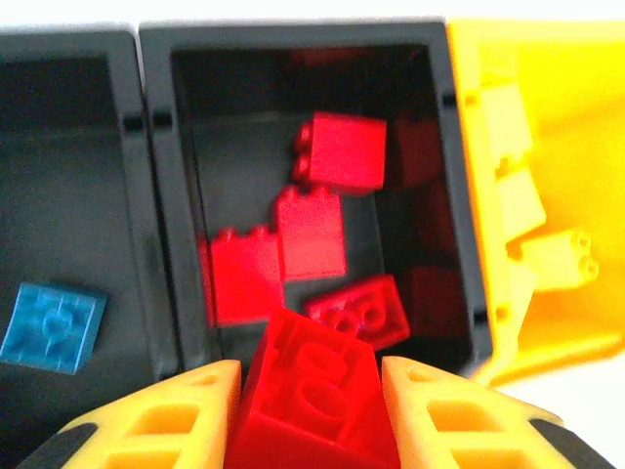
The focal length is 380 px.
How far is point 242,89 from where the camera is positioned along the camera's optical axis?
0.578 ft

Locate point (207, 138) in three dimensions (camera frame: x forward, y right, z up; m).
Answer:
(0.207, -0.054, 0.053)

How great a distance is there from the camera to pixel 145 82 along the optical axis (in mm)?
138

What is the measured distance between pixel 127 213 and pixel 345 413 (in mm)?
170

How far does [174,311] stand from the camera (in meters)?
0.131

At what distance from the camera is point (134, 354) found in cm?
19.7

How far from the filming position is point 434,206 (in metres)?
0.166

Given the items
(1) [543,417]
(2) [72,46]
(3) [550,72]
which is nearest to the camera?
(1) [543,417]

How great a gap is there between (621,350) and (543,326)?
3.8 centimetres

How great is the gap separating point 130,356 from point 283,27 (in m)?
0.171

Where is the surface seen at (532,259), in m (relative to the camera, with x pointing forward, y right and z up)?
(0.228, 0.136, -0.014)

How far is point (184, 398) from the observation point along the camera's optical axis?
0.071 m

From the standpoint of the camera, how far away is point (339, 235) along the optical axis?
188mm

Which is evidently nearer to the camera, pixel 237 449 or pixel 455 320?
pixel 237 449

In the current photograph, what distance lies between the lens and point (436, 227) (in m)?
0.167

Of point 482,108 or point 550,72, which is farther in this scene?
point 550,72

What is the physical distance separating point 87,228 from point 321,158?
0.124 meters
